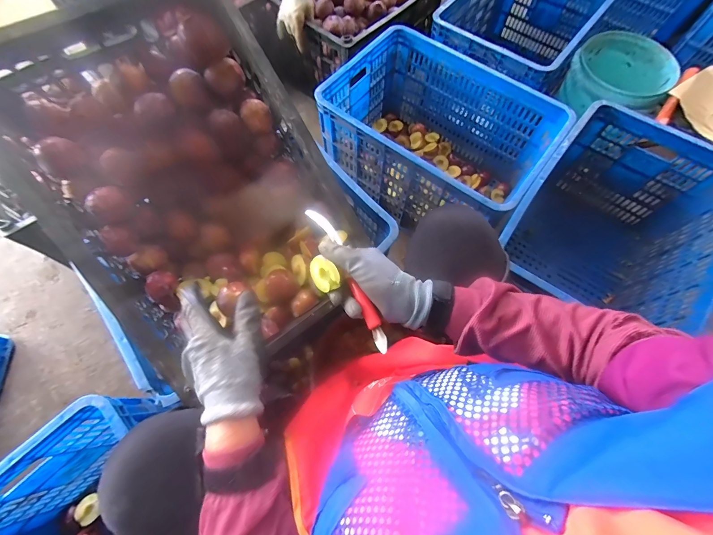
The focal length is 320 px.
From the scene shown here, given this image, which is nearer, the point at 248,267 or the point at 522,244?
the point at 248,267

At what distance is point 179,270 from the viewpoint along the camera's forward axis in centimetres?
54.5

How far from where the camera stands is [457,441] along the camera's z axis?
0.230m

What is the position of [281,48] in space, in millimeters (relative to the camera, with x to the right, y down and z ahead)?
(-255, -745, 1094)

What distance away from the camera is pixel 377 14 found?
3.249 ft

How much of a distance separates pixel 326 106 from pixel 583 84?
0.740 metres

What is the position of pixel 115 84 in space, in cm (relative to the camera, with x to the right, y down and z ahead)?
(-34.1, -26.0, 45.6)

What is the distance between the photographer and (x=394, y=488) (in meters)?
0.232

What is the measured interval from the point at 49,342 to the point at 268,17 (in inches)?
46.52

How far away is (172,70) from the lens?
47.9 centimetres

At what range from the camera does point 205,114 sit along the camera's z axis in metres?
0.494

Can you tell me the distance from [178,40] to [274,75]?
0.503ft

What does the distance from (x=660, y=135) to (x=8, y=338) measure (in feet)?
5.519

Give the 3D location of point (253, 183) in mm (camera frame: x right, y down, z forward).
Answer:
(-181, -147, 565)

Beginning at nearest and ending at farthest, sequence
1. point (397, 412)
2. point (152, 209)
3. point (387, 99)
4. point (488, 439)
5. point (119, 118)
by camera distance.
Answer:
point (488, 439) < point (397, 412) < point (119, 118) < point (152, 209) < point (387, 99)

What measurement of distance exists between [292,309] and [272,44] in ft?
3.355

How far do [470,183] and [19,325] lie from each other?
1.363 m

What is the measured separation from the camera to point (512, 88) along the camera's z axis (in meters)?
0.808

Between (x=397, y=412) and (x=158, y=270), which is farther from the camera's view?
(x=158, y=270)

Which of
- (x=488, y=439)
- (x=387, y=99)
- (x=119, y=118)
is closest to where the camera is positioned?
(x=488, y=439)

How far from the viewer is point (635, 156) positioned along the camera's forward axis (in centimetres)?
79.2

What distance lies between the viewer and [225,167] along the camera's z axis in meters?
0.542

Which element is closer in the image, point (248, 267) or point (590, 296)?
point (248, 267)
